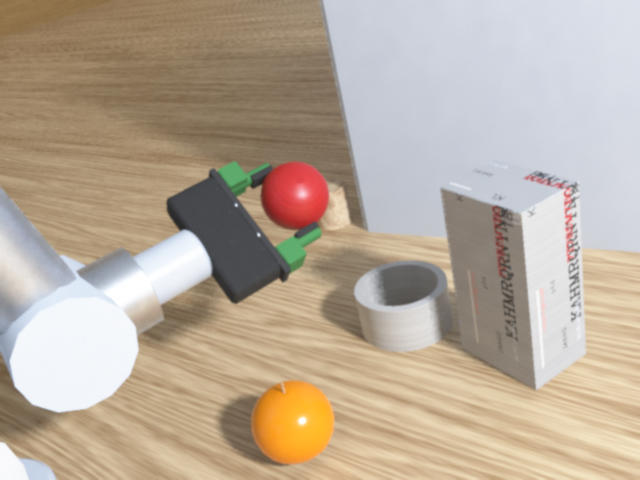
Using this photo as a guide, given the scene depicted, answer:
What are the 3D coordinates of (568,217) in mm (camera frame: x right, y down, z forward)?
(196, -18, 559)

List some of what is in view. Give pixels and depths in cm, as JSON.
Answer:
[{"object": "box", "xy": [517, 269], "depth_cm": 55.6}]

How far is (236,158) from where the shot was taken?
1284 mm

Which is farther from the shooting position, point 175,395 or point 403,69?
point 403,69

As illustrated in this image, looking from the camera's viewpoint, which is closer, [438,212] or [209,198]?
[209,198]

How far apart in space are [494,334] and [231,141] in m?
0.869

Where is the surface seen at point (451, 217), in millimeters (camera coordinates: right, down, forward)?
(112, -19, 600)

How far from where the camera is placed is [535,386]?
1.973ft

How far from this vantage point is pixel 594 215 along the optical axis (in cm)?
75.8

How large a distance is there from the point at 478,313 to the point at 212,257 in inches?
9.39

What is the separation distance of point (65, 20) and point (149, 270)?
145.21 inches

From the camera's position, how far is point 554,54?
27.36 inches

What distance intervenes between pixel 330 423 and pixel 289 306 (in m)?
0.247

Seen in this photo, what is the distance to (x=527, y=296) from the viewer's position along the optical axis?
56.0cm

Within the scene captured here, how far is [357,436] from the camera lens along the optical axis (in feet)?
1.967

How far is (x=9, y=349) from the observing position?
0.490 metres

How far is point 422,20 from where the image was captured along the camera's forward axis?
0.744m

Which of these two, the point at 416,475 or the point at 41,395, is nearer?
the point at 41,395
